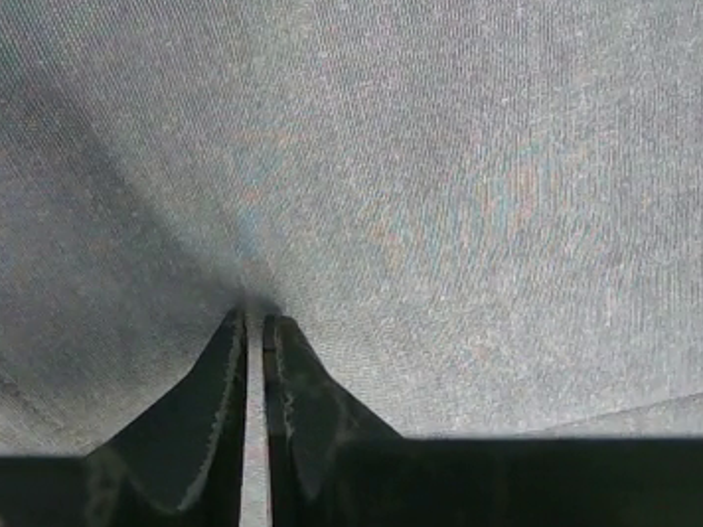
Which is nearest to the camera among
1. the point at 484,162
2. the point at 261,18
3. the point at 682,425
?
the point at 261,18

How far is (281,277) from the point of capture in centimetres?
14.1

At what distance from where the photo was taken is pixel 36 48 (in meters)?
0.107

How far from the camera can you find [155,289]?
5.42 inches

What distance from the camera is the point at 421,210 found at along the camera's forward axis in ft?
0.450

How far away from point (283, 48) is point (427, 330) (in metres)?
0.066

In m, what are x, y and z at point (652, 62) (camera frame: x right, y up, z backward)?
(0.048, 0.032, -0.128)

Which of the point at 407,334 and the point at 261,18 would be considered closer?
the point at 261,18

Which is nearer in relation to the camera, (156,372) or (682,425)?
(156,372)

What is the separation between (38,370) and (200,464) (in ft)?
0.273

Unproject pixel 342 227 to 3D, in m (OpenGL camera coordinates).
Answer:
(-0.002, 0.006, -0.137)

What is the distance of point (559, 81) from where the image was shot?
0.127 m

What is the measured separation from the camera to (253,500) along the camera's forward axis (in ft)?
0.579

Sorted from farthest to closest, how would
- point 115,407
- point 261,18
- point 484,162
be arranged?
point 115,407
point 484,162
point 261,18

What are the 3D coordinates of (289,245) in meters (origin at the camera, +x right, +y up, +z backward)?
(-0.011, 0.003, -0.137)

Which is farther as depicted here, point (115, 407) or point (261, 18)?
point (115, 407)

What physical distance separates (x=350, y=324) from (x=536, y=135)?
0.049 meters

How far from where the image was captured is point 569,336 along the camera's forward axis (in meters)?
0.163

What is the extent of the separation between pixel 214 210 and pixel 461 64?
0.047 m

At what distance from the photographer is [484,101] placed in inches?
4.99

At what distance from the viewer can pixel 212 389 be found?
0.101m

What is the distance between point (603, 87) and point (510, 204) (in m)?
0.025

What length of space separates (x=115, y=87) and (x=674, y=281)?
4.39 inches
